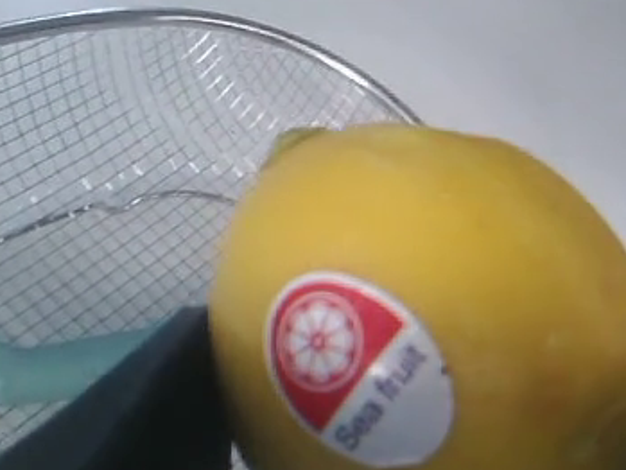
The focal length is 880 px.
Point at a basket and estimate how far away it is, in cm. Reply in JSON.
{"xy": [56, 165], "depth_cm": 34.9}
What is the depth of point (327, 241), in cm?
9.7
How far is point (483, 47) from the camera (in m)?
0.525
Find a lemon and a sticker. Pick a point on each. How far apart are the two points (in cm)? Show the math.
Lemon: pixel (438, 334), depth ≈ 9.2 cm
Sticker: pixel (354, 363), depth ≈ 9.2 cm
Difference in the image plane ≈ 0.9 cm
Depth difference = 9.2 - 9.2 = 0.0 cm
Straight-line distance = √(difference in the image plane² + depth difference²) = √(0.9² + 0.0²) = 0.9 cm
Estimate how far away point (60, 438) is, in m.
0.083
